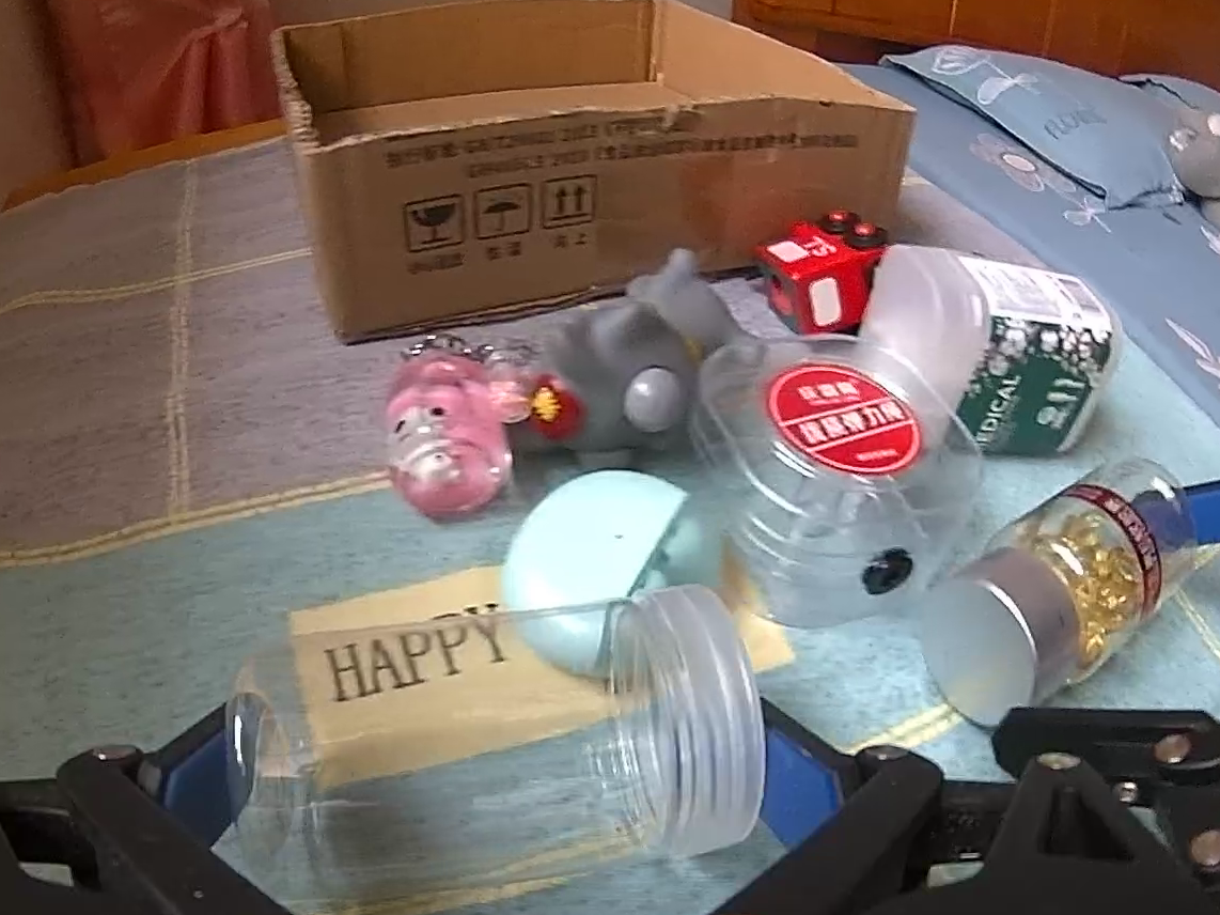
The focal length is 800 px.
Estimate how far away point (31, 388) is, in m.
0.266
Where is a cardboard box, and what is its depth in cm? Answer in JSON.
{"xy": [514, 154], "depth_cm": 24.3}
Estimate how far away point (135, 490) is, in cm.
23.2
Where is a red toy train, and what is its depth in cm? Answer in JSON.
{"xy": [823, 265], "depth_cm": 25.9}
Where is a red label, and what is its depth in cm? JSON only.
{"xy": [834, 415], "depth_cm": 19.5}
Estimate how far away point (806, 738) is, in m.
0.117
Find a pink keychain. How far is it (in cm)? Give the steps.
Pixel: (449, 453)
Endpoints: (386, 421), (506, 434)
Size in the image = √((506 - 386)² + (434 - 421)²) = 121 px
Physical size ≈ 3.3 cm
Distance = focal length × physical size / size in the image = 800 × 3.3 / 121 = 21.8 cm
